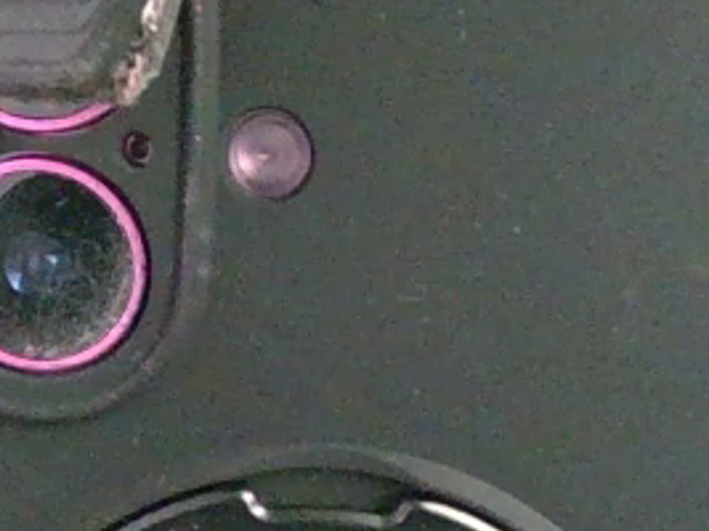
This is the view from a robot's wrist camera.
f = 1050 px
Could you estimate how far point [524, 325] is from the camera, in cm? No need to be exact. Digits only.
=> 8
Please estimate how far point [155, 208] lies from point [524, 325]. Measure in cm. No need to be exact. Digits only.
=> 3
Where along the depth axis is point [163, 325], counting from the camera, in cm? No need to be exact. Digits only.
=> 7
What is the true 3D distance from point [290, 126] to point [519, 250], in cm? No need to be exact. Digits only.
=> 2
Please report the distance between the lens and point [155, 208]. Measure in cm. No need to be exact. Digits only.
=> 7
